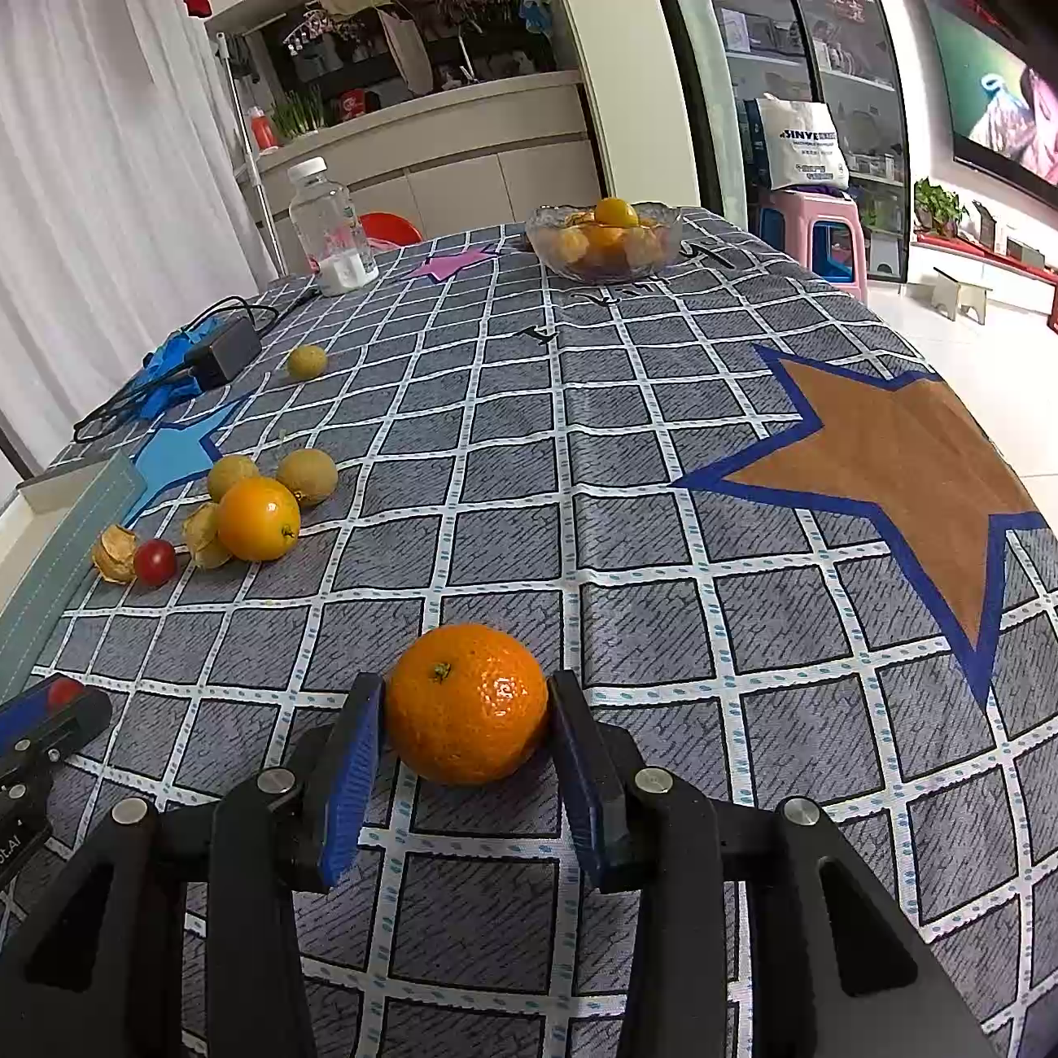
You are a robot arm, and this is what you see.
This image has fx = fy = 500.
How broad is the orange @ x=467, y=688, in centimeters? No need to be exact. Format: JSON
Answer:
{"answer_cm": 4}
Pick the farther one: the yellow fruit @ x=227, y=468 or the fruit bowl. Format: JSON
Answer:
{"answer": "fruit bowl"}
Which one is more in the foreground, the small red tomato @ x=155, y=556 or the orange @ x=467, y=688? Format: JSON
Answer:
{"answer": "orange"}
